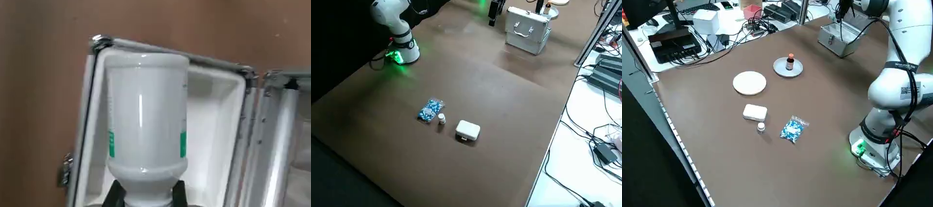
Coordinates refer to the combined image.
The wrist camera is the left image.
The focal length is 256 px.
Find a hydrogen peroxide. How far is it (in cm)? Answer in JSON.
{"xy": [146, 121], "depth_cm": 12.4}
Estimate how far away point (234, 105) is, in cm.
25.4
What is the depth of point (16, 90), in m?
0.309
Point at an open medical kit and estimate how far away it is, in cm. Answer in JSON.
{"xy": [215, 128], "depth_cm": 28.1}
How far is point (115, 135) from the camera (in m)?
0.131
